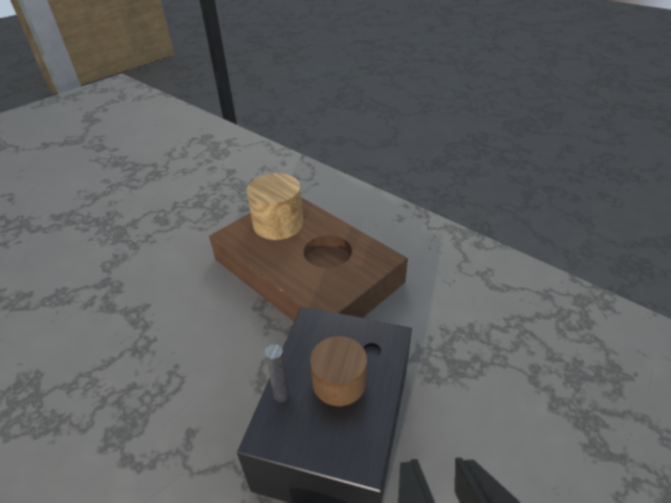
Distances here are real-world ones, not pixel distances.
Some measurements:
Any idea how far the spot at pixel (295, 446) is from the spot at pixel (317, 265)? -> about 17 cm
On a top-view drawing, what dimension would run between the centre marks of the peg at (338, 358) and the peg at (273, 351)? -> about 3 cm
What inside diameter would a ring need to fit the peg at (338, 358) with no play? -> about 3 cm
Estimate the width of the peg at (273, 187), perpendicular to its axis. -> about 4 cm
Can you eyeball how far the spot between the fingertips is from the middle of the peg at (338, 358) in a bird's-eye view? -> about 10 cm
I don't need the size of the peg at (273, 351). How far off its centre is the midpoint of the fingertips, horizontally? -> about 11 cm
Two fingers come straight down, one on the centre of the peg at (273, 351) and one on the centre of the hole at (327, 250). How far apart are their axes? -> about 14 cm
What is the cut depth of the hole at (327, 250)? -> about 1 cm
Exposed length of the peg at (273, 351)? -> about 4 cm
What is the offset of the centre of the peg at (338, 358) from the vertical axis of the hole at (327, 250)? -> about 13 cm
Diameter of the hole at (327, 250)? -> about 4 cm
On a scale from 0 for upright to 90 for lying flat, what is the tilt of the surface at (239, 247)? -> about 90 deg
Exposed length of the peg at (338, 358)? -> about 2 cm
